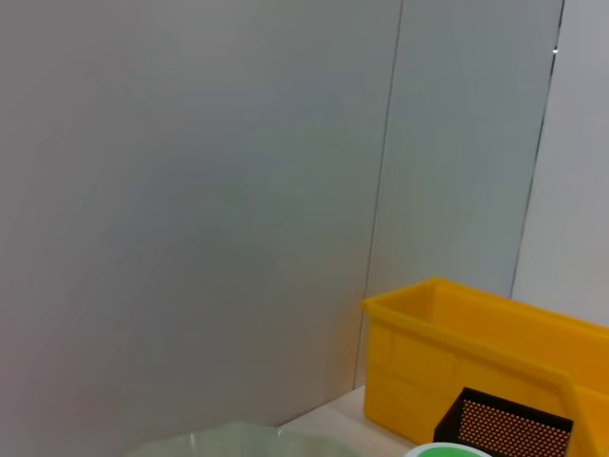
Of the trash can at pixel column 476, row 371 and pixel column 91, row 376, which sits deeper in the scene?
The trash can at pixel column 476, row 371.

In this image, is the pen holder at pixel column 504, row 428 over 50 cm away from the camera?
No.

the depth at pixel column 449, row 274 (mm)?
740 mm.

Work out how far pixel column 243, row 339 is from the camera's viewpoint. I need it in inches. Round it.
19 in.

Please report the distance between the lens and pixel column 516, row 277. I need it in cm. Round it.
91 cm.

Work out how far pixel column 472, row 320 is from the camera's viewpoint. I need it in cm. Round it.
60 cm.

